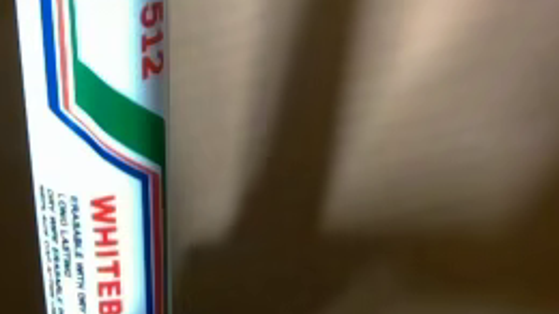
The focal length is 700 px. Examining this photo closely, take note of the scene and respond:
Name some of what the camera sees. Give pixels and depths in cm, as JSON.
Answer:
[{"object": "marker", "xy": [95, 67], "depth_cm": 6.2}]

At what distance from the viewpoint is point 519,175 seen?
0.147m

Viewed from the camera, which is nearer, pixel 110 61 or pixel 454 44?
pixel 110 61

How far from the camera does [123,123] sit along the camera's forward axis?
6.5 cm

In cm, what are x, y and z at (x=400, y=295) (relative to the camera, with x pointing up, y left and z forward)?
(-2.8, -2.4, 15.2)

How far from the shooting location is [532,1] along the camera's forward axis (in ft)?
0.445

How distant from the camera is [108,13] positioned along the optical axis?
60 mm

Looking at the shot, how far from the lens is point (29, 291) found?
0.138 m

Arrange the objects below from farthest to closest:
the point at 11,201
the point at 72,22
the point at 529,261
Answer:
1. the point at 529,261
2. the point at 11,201
3. the point at 72,22

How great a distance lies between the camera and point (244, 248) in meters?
0.143

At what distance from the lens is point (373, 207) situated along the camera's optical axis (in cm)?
14.5

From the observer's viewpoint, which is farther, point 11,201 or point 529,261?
point 529,261

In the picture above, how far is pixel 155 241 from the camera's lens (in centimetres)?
7.2

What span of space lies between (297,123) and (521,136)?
42mm

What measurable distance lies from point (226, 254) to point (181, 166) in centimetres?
2.1

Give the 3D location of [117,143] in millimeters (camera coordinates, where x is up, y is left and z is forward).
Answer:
(1, 15, 65)

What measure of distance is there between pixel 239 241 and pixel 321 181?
0.020 meters

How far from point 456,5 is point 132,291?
0.087 metres
